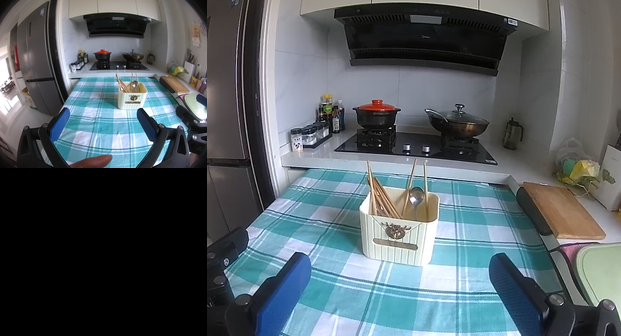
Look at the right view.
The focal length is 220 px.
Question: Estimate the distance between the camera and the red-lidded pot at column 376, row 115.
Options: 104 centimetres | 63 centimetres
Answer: 104 centimetres

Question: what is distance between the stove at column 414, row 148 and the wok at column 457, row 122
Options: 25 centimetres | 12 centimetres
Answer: 25 centimetres

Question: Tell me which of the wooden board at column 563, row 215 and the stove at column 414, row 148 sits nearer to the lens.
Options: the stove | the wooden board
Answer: the wooden board

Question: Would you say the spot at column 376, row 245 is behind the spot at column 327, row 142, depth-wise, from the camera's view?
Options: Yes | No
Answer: No

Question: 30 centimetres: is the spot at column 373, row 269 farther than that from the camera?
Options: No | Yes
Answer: Yes

